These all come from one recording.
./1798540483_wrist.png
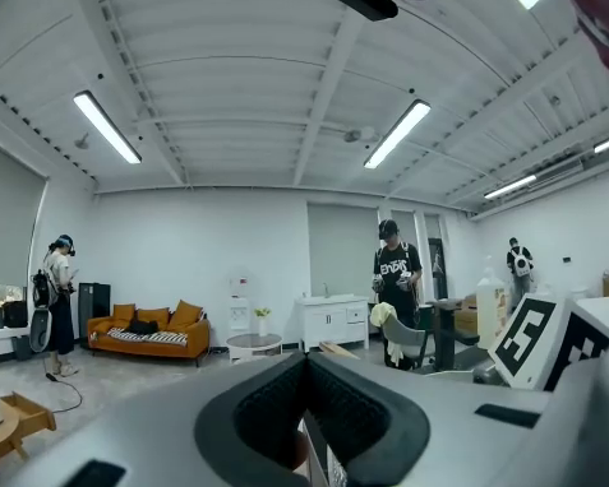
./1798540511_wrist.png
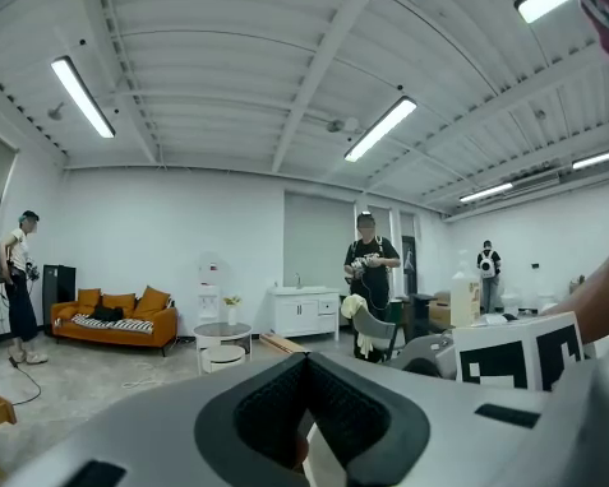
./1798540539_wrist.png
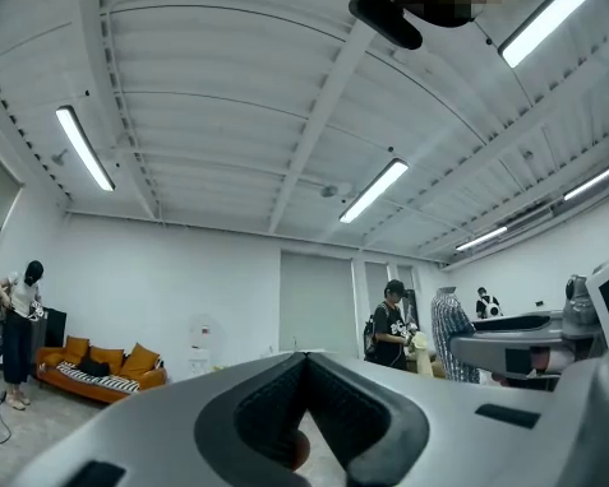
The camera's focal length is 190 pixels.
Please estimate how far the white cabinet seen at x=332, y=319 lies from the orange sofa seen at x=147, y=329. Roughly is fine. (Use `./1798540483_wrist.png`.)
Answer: 2.6 m
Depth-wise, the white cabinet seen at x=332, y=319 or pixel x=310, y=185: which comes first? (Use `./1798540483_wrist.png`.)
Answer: the white cabinet seen at x=332, y=319
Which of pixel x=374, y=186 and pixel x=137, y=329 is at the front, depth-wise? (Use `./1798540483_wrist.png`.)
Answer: pixel x=137, y=329
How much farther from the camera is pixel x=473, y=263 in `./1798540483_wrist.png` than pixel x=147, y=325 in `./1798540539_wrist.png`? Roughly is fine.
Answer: 1.9 m
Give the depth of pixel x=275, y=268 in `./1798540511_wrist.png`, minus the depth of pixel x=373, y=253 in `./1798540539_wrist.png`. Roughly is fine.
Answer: -1.1 m
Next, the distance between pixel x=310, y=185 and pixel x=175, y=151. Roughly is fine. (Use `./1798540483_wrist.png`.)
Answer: 2.2 m
